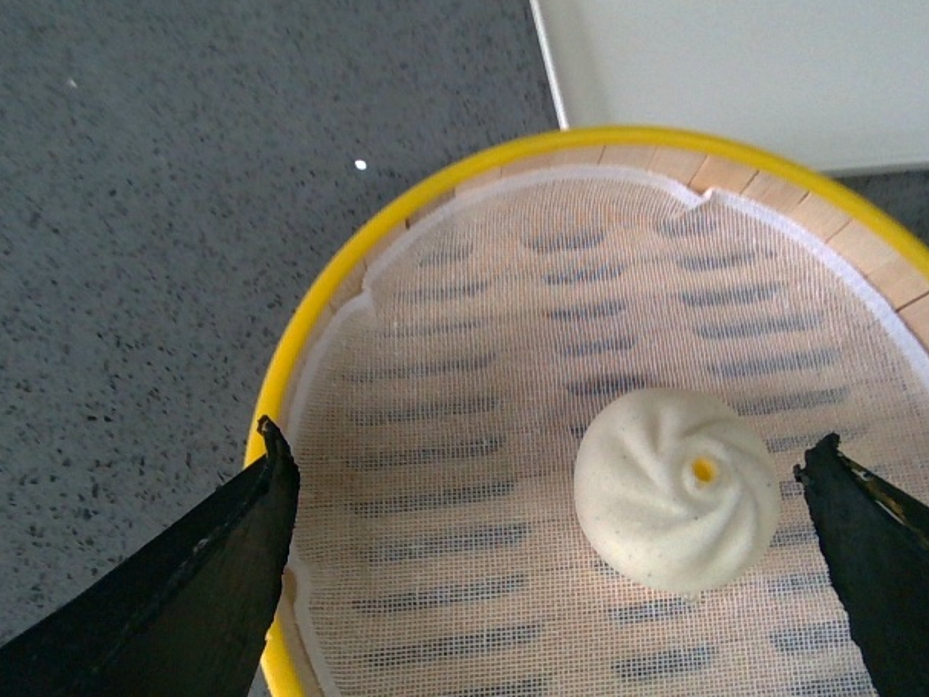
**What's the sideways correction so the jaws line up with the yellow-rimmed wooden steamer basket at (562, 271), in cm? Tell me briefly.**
Roughly 1.7 centimeters to the right.

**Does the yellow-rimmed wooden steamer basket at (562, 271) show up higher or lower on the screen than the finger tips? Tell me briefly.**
The yellow-rimmed wooden steamer basket at (562, 271) is higher in the image.

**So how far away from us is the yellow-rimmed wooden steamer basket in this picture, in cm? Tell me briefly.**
Somewhere near 21.1 centimeters.

